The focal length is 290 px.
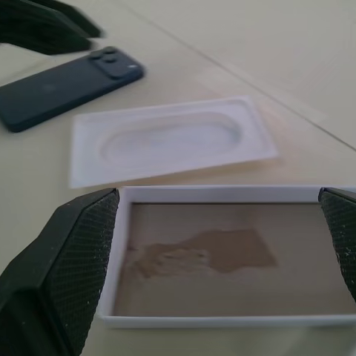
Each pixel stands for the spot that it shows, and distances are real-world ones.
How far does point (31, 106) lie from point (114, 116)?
0.272ft

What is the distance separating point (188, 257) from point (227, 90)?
208mm

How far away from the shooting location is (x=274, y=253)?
192 millimetres

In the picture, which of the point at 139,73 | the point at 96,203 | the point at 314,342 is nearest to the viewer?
the point at 96,203

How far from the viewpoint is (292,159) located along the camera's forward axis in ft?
0.835

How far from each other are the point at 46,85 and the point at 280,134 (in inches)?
9.97

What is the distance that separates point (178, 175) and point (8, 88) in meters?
0.219

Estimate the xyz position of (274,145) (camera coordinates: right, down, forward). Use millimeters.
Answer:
(89, -31, 268)

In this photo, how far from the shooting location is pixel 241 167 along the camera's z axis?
25.1 cm

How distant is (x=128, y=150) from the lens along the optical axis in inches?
10.62

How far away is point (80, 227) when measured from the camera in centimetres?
7.0

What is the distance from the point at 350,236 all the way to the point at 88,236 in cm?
7.1

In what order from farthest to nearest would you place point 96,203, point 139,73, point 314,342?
point 139,73 > point 314,342 > point 96,203

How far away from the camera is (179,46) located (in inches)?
15.86

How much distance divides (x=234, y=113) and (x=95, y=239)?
250mm

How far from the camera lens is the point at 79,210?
7.5 centimetres

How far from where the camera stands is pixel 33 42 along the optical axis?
0.758 feet

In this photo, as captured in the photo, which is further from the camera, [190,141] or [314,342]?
[190,141]

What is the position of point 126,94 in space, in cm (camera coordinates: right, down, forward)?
(-5.7, -9.3, 33.0)

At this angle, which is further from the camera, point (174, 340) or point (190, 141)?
point (190, 141)

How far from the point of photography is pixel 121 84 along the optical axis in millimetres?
337

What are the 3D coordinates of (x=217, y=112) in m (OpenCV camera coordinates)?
(0.041, -0.068, 0.302)
